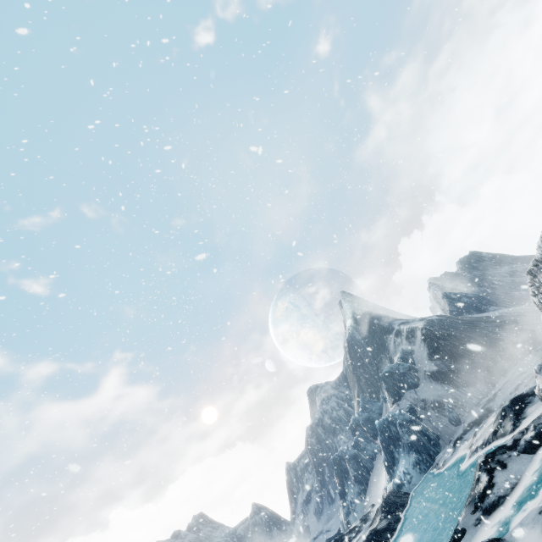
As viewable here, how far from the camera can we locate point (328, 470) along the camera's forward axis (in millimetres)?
77375

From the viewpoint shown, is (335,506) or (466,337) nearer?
(466,337)

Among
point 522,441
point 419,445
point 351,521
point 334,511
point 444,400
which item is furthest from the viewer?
point 334,511

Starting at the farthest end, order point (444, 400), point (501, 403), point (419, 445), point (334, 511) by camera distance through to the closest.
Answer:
1. point (334, 511)
2. point (444, 400)
3. point (419, 445)
4. point (501, 403)

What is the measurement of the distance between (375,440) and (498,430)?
32.7 m

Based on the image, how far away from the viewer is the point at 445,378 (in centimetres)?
3353

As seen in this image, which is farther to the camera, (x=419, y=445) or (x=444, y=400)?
(x=444, y=400)

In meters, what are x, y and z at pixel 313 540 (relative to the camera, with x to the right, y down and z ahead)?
(8.25, 52.04, 52.28)

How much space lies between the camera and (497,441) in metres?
16.0

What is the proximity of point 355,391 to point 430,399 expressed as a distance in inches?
1028

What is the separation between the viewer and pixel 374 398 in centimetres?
5156

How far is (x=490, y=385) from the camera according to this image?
2934cm

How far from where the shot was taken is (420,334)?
141 ft

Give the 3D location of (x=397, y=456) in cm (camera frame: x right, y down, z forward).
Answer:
(1393, 2045, 2981)

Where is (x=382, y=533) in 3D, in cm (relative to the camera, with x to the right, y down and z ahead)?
(790, 1860, 1923)

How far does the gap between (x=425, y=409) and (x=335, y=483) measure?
186ft

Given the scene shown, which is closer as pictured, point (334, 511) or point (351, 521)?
point (351, 521)

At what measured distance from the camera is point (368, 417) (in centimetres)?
4744

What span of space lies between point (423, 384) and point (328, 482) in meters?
58.0

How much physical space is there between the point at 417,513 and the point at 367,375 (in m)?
37.2

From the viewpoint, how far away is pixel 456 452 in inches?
877

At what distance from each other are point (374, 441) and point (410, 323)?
20.5 m

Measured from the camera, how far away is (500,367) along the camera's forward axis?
99.5 feet
